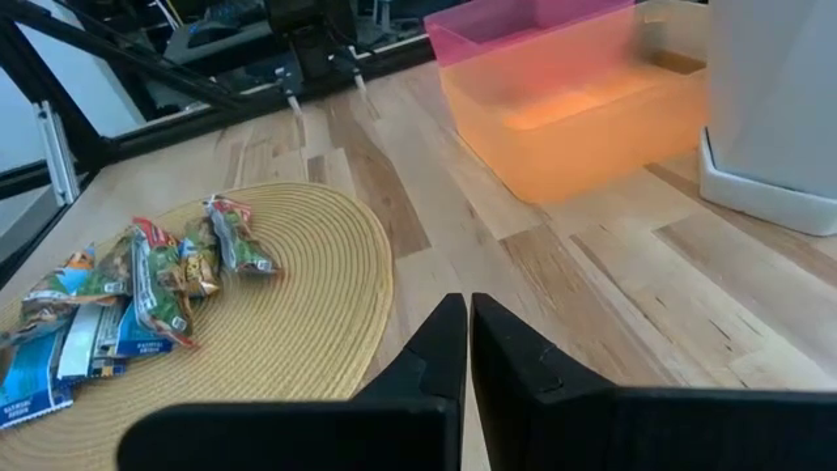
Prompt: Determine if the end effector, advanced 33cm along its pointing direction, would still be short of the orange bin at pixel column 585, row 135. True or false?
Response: False

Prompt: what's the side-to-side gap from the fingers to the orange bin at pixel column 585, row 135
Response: Right: 9.2cm

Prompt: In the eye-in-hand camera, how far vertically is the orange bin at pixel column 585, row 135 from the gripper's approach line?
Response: Up: 1.9cm

